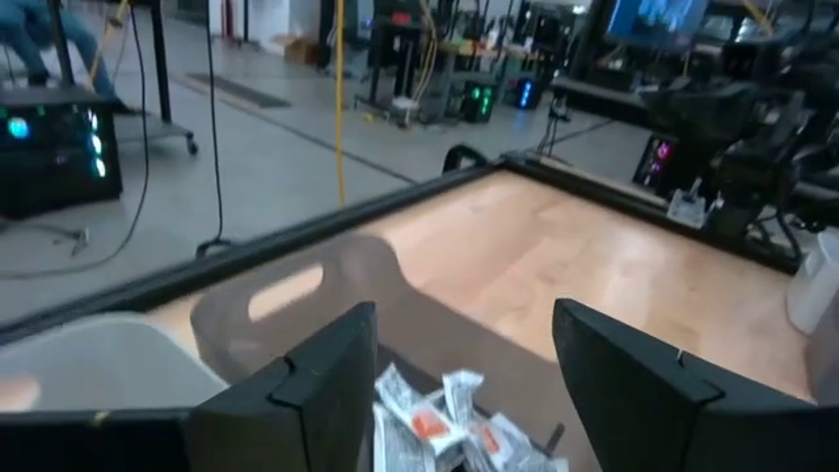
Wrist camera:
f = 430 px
Tool tip moves 20 centimeters along its heading. Still short of the white packet near (412, 408) afterwards? (yes/no)
Answer:
no
The white packet near (412, 408) — how much sideways and how much up or down to line up? (in centimetres) Round it.
Answer:
left 2 centimeters, then down 12 centimeters
What is the lateral distance, with direction, from the gripper tips to the white plastic bin near (106, 362)? (in centimetres) Round it.
Answer:
left 15 centimeters
